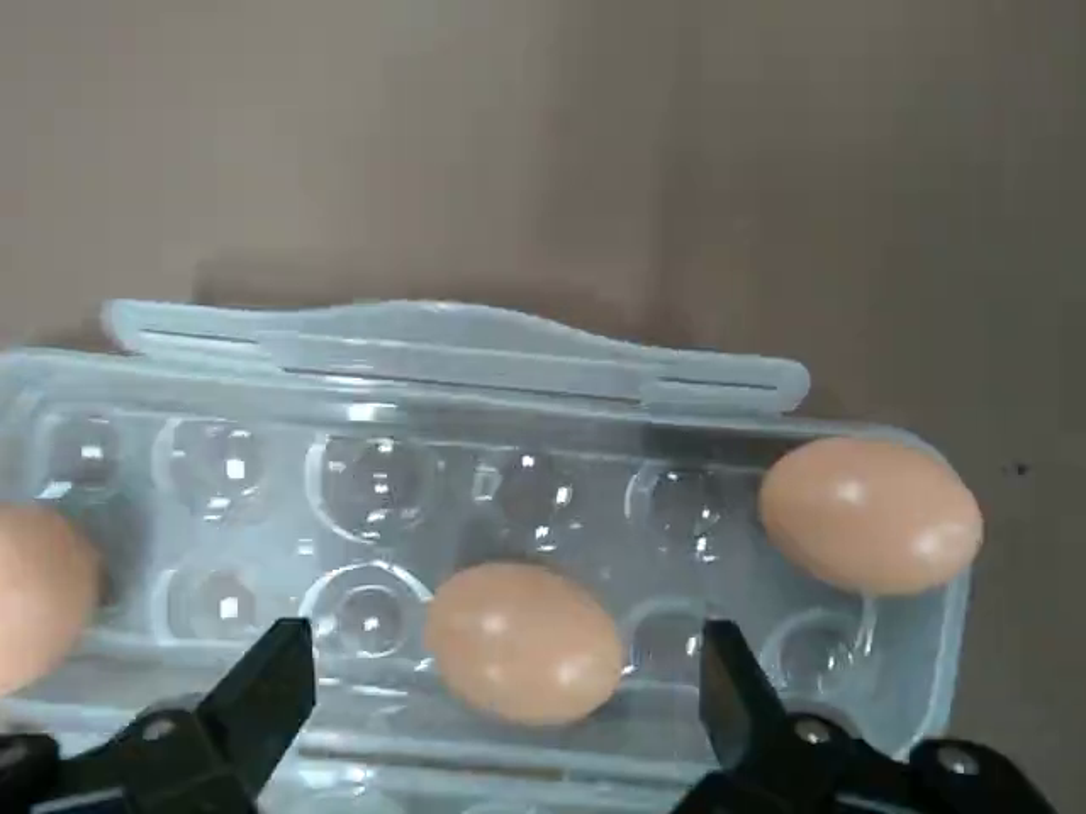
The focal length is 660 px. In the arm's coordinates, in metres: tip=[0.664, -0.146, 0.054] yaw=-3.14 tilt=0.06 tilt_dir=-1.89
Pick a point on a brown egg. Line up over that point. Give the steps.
Brown egg: at (521, 643)
Spot straight below the gripper: (515, 592)
Error right in the picture ≈ 0.002 m
Error up in the picture ≈ -0.012 m
Picture right, in the arm's axes = (cos(yaw), sin(yaw)) = (cos(-3.14), sin(-3.14)) = (-1.000, -0.002)
Picture up, in the arm's axes = (-sin(yaw), cos(yaw)) = (0.002, -1.000)
Move = error right * picture right + error up * picture up = 0.002 * (-1.000, -0.002) + (-0.012) * (0.002, -1.000) = (-0.002, 0.012) m
Goal = tip + move = (0.664, -0.146) + (-0.002, 0.012) = (0.662, -0.134) m
Length of the move = sqrt((-0.002)^2 + 0.012^2) = 0.012 m
Lined up to begin with (within 0.02 m)? 0.012 < 0.02, so yes
